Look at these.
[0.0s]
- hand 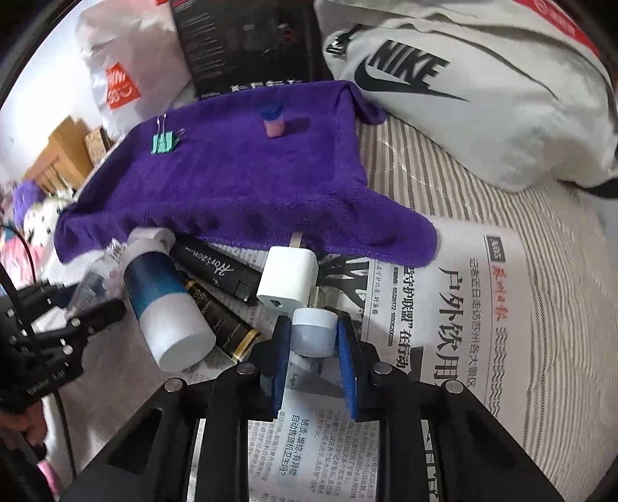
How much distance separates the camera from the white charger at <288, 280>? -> 11.6 centimeters
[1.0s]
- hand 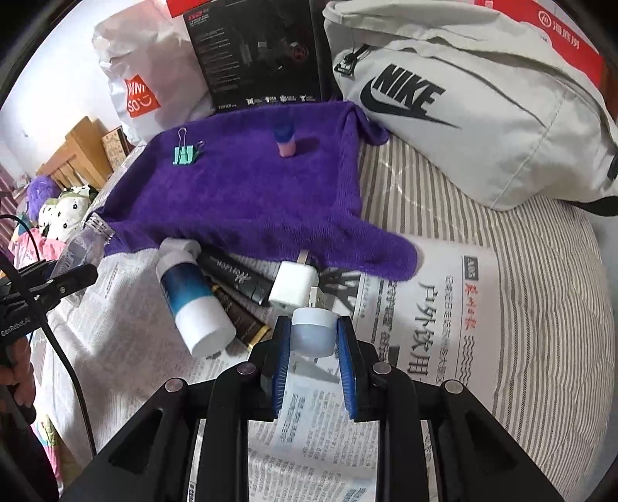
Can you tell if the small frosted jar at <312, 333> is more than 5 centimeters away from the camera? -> yes
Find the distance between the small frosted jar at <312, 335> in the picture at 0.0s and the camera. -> 10.5 centimeters
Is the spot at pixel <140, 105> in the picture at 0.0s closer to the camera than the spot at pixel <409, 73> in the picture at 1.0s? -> no
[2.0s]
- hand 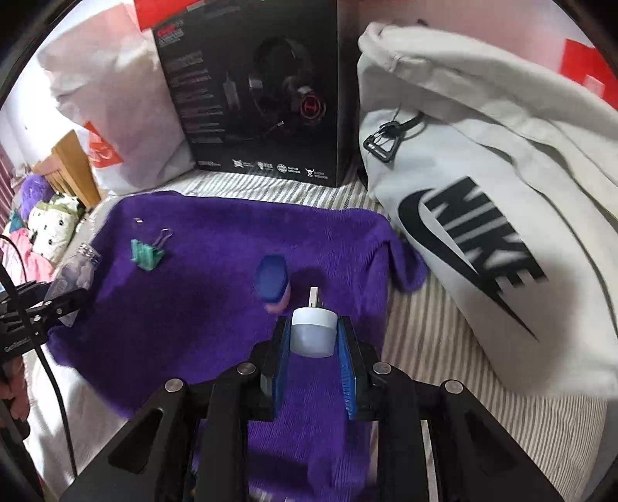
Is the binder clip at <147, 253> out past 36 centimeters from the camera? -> no
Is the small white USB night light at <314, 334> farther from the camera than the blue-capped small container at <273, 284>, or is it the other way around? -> the blue-capped small container
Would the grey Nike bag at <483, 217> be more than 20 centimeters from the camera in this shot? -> no
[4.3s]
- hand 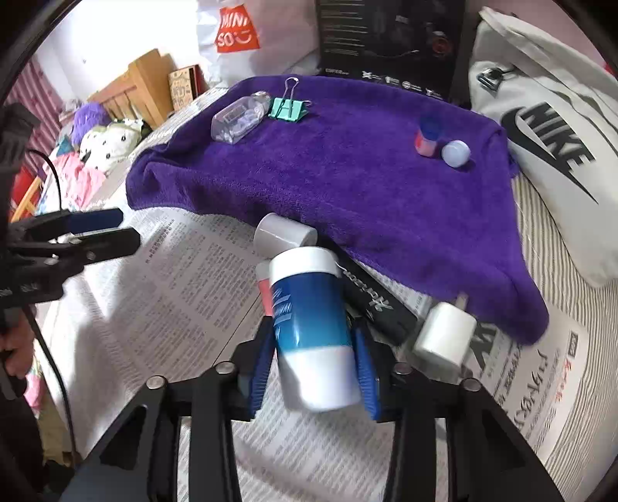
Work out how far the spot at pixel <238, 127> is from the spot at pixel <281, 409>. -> 26.0 centimeters
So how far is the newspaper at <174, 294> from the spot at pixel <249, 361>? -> 11.4 centimeters
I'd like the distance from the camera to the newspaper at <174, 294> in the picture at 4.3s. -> 15.8 centimeters
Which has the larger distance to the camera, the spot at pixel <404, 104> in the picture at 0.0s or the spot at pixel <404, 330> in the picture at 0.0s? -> the spot at pixel <404, 104> in the picture at 0.0s
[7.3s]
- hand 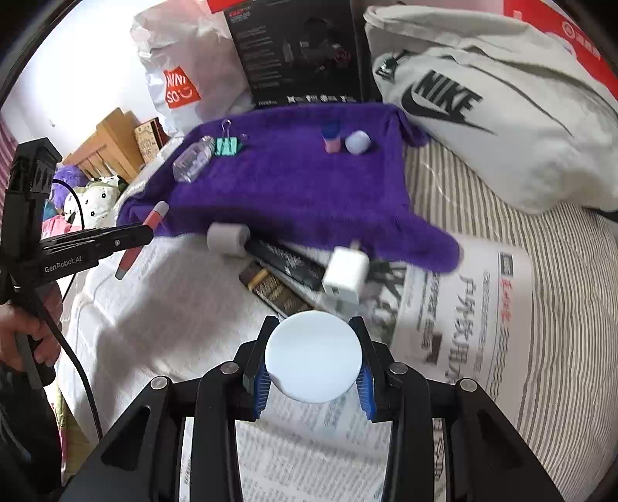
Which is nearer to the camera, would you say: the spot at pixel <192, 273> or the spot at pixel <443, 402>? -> the spot at pixel <443, 402>
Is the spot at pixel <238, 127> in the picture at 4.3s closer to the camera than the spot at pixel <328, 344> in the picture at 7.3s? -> no
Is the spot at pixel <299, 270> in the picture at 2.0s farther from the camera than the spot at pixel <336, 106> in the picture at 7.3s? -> no
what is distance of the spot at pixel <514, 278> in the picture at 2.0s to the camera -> 10.3 centimeters
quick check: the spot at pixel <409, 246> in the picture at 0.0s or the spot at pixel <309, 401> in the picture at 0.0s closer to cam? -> the spot at pixel <309, 401> in the picture at 0.0s
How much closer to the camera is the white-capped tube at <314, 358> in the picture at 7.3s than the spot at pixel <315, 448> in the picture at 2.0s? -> 4.6 centimeters
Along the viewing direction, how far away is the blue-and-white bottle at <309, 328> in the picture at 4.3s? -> 9.7 centimeters
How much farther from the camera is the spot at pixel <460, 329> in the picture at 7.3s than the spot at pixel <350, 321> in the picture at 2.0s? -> 3.1 centimeters
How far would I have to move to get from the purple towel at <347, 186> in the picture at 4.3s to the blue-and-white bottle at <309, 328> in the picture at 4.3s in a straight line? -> 12.7 centimeters
